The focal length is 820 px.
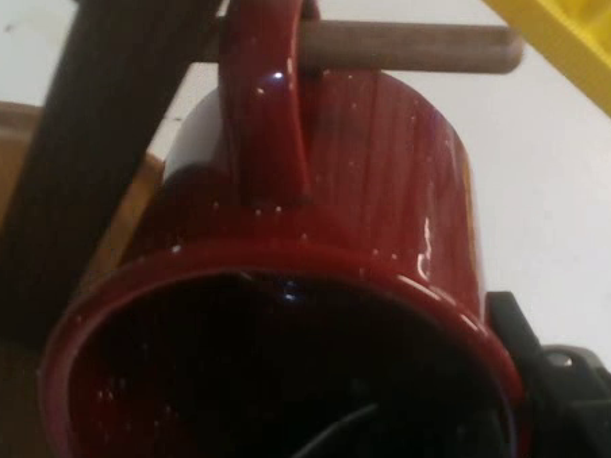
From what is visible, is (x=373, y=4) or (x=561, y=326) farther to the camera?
(x=373, y=4)

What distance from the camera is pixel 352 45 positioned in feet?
0.52

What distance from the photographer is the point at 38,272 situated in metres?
0.21

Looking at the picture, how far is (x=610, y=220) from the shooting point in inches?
17.51

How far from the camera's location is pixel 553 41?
75.9 centimetres

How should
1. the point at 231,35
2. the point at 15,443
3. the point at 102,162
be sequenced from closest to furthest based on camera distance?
1. the point at 231,35
2. the point at 102,162
3. the point at 15,443

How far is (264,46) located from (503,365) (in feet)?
0.23

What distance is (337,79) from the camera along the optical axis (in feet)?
0.57

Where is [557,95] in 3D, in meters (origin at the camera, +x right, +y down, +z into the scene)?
(0.154, -0.082, 0.494)

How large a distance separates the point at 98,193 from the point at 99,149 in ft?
0.05

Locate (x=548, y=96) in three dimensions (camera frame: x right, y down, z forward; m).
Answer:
(0.146, -0.080, 0.488)

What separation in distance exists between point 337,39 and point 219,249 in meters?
0.05

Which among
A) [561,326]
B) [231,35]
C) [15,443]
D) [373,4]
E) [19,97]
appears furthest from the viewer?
[373,4]

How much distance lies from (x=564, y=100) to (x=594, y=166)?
0.05 meters

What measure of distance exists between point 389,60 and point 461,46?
1.4 centimetres

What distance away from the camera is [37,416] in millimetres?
238

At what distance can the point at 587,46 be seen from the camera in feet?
2.45

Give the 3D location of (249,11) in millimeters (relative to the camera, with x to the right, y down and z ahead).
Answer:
(-10, -40, 148)

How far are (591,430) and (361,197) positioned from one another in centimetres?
5.5

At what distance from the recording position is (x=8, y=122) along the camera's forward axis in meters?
0.29

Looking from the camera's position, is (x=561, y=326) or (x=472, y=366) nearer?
(x=472, y=366)

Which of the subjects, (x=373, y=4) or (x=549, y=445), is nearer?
(x=549, y=445)

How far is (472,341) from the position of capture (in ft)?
0.44
